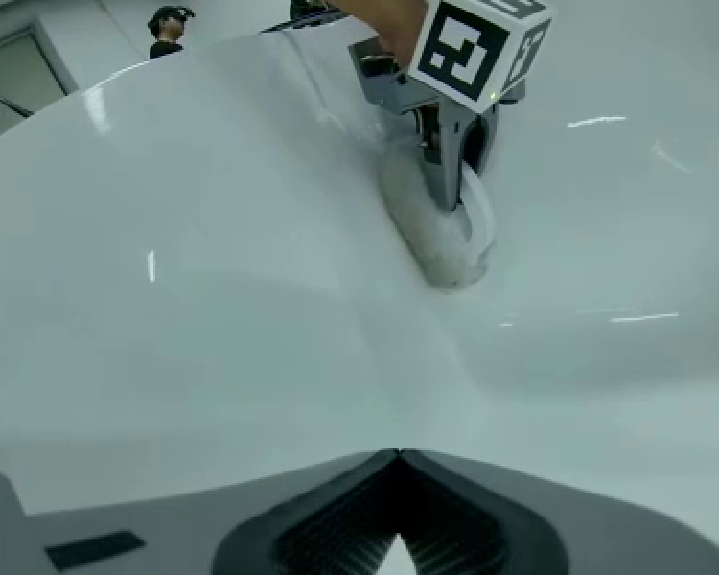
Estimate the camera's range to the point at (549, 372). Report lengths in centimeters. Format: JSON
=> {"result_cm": 30.3}
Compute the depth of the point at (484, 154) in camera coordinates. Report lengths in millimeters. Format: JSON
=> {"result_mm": 263}
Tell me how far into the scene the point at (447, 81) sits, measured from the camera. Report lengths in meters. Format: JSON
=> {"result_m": 0.172}
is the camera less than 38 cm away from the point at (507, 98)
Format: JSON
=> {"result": true}
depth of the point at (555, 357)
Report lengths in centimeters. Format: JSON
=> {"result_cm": 30.7}
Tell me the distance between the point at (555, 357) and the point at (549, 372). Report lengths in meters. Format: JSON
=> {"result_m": 0.021}
